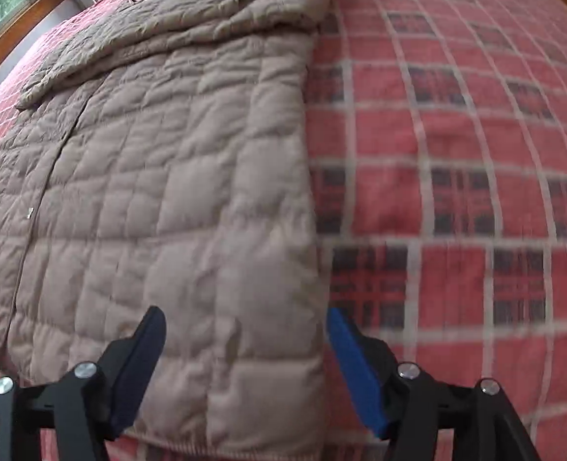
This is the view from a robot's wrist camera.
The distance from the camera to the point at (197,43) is 9.6 in.
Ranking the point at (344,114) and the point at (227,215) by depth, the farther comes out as the point at (344,114).
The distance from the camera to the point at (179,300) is 6.0 in.
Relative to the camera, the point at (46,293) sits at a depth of 6.7 in.
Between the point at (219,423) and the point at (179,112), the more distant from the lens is the point at (179,112).
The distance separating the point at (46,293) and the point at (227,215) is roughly 6.1 in.
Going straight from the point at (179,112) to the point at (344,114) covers 4.9 in.
